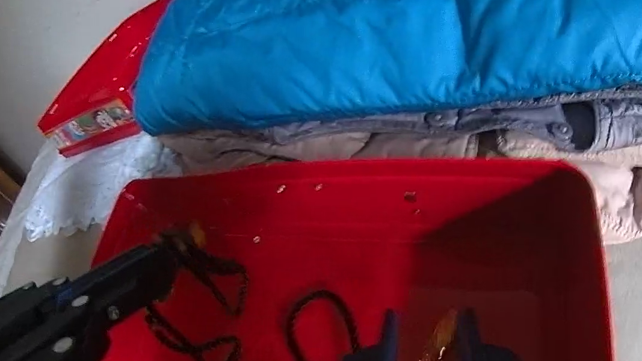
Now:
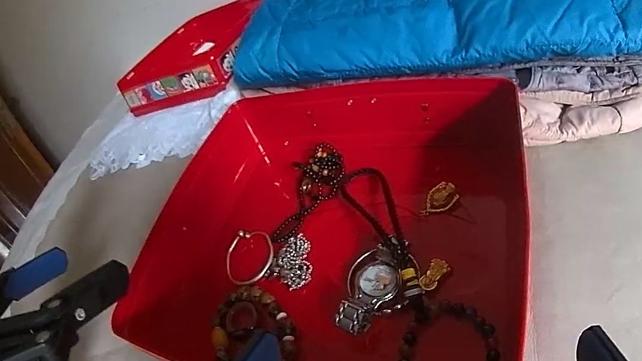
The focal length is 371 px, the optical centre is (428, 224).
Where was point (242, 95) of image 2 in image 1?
[158, 143]
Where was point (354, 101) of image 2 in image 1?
[289, 187]
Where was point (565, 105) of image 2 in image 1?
[639, 169]
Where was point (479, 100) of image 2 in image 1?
[514, 190]
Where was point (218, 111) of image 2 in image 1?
[132, 167]
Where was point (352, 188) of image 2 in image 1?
[305, 322]
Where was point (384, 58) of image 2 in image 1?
[335, 94]
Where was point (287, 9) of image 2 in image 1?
[195, 13]
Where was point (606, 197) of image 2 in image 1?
out of view
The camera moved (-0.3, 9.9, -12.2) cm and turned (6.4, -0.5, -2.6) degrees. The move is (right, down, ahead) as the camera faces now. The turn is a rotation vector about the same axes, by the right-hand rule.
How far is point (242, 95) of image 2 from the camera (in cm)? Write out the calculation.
In image 1: (158, 143)
Lens distortion: too large to triangulate
Depth ≈ 38.5 cm
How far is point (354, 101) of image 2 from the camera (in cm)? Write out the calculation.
In image 1: (289, 187)
Lens distortion: too large to triangulate
Depth ≈ 28.9 cm
